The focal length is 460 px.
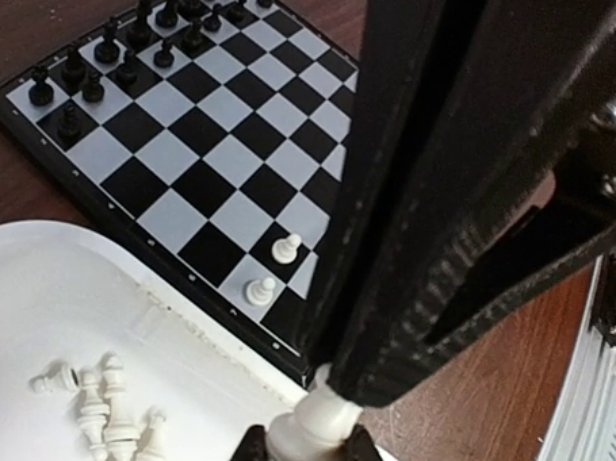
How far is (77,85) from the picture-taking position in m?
0.28

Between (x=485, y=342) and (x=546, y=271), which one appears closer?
(x=546, y=271)

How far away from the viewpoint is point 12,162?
0.25m

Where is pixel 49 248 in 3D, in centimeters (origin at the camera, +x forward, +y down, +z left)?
(17.3, 0.8, 11.0)

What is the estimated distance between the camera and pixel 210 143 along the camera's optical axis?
0.30 m

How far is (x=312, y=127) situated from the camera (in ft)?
1.14

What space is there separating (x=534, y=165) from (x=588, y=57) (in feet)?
0.05

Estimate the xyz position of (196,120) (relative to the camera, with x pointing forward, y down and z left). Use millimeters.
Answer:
(305, -76, 77)

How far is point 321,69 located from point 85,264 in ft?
0.90

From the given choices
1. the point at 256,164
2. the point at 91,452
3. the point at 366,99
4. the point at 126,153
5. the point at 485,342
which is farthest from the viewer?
the point at 485,342

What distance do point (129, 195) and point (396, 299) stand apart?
0.23 meters

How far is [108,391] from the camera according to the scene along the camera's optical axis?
0.21 meters

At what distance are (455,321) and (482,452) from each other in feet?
0.98

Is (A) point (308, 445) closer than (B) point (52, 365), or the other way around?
(A) point (308, 445)

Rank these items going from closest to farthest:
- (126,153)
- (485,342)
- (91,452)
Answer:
(91,452) → (126,153) → (485,342)

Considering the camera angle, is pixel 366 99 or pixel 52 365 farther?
pixel 52 365

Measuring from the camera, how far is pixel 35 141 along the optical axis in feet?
0.81

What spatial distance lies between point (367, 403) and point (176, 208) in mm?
222

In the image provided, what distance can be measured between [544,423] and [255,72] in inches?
15.44

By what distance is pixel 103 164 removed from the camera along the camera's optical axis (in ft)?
0.86

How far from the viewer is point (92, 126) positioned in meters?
0.27

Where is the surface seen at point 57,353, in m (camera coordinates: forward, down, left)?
(0.218, 0.068, 0.136)

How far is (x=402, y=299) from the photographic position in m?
0.07
